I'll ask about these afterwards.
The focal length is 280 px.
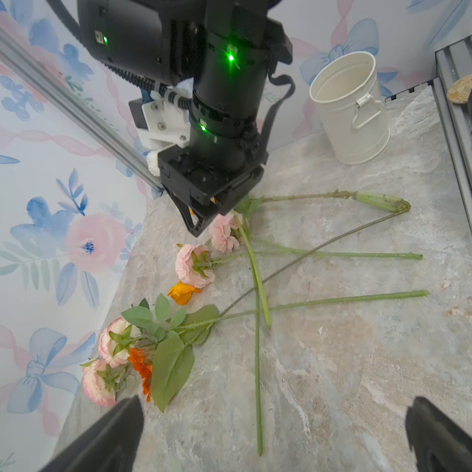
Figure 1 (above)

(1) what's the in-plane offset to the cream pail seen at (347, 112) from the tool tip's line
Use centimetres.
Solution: I'd say 10.7 cm right and 8.0 cm up.
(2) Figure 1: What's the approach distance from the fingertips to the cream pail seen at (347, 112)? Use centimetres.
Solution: About 36.1 cm, forward only.
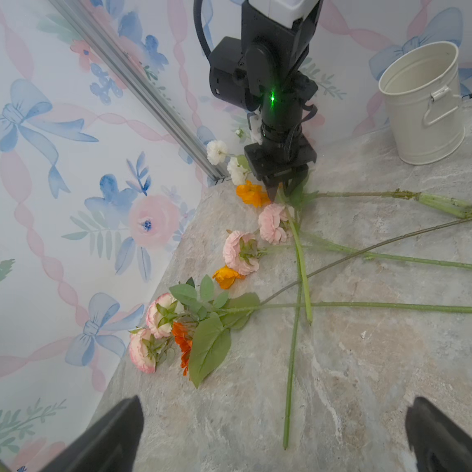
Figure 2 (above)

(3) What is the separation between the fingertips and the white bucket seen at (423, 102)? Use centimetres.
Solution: My estimate: 39.3 cm.
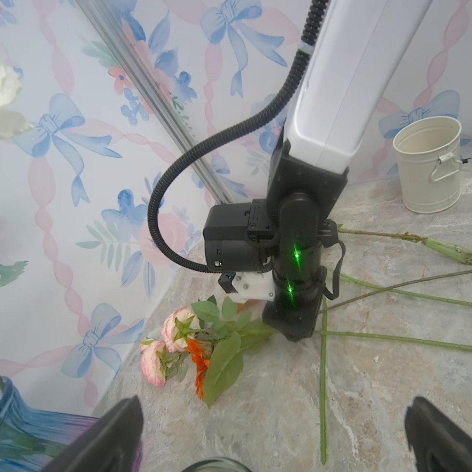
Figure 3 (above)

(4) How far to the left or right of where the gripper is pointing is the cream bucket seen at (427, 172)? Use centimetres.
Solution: It's 24.4 cm right.
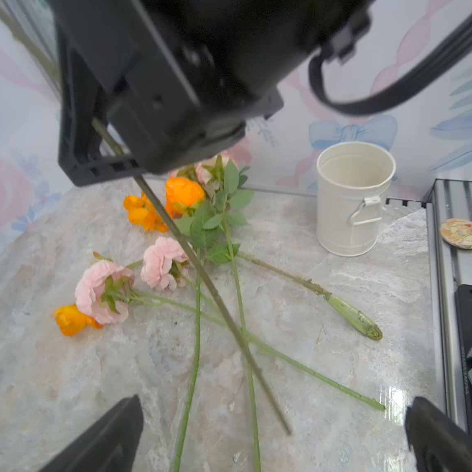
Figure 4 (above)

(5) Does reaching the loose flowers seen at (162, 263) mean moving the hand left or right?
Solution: I'd say left.
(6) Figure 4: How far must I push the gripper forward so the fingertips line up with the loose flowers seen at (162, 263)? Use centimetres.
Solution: It's 27.1 cm.
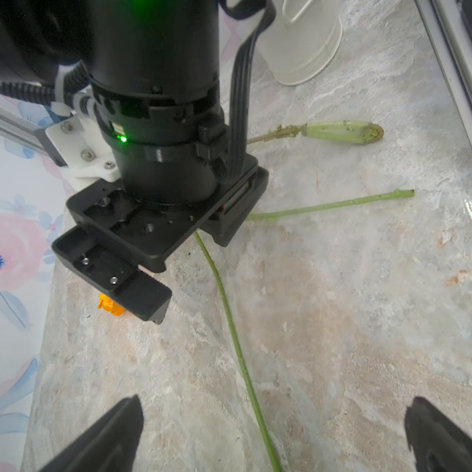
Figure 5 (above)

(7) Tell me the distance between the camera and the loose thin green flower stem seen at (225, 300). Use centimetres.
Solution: The camera is 31.0 cm from the loose thin green flower stem seen at (225, 300).
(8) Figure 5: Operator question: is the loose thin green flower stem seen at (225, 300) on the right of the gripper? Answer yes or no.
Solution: no
